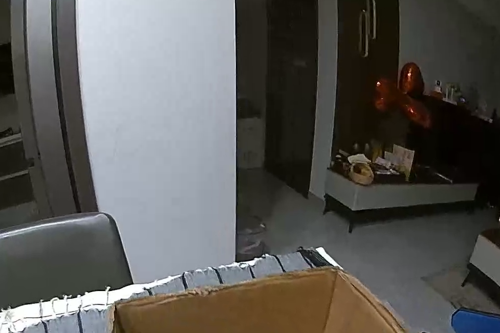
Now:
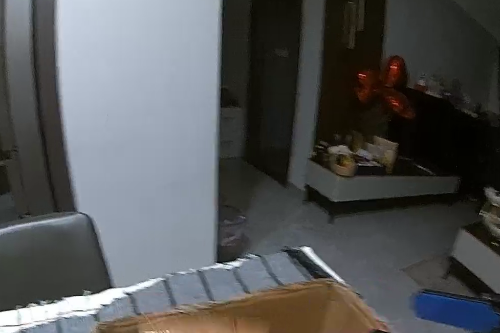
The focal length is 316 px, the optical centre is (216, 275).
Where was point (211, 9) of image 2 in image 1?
[226, 20]
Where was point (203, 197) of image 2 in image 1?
[223, 205]
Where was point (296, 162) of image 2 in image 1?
[316, 172]
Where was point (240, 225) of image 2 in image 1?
[260, 234]
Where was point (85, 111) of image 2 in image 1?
[107, 120]
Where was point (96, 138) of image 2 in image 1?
[118, 147]
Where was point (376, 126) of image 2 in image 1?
[394, 134]
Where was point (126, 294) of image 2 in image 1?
[145, 290]
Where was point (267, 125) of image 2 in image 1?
[287, 135]
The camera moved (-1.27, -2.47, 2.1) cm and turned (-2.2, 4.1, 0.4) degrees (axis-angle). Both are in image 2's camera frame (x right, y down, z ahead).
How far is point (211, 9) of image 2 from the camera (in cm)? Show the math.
Match in image 1: (226, 20)
Lens distortion: too large to triangulate
Estimated depth ≈ 85.0 cm
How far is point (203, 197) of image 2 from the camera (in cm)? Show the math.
Match in image 1: (223, 205)
Lens distortion: small
With the camera's turn undone = (223, 205) rotated by (2.2, -4.1, -0.4) degrees = (200, 192)
Disparity in y = 192 - 197 = -5 px, too small to triangulate
Estimated depth ≈ 134.3 cm
